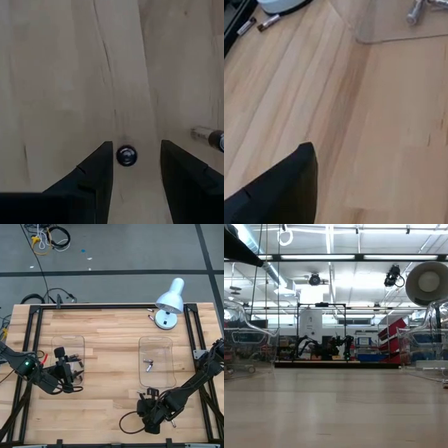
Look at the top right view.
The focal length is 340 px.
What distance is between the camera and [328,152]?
37.0 centimetres

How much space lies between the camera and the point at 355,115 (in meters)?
0.386

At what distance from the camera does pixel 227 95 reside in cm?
51.7

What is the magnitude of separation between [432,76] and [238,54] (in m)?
0.342

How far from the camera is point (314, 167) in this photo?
9.9cm

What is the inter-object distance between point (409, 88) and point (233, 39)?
14.56 inches

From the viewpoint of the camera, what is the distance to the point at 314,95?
0.434 meters

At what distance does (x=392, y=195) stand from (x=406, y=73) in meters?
0.148

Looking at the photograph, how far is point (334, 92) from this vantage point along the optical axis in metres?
0.422

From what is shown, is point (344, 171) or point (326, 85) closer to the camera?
point (344, 171)

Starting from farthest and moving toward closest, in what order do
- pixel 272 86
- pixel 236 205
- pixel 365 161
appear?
pixel 272 86, pixel 365 161, pixel 236 205

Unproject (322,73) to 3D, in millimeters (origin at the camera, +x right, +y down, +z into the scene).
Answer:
(-18, -51, 454)

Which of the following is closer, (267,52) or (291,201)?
(291,201)

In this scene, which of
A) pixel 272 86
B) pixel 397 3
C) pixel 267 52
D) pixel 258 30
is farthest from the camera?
pixel 258 30

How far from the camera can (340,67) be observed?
44.6 centimetres

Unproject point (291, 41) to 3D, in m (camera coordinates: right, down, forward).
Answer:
(-0.069, -0.111, 0.534)

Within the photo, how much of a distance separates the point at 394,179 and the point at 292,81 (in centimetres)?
21.6

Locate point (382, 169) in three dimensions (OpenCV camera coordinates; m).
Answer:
(0.045, 0.054, 0.329)

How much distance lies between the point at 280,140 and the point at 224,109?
133 mm

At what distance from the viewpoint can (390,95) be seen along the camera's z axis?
0.382 metres

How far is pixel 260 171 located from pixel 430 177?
7.54 inches

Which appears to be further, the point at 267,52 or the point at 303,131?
the point at 267,52

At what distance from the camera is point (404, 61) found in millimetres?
406
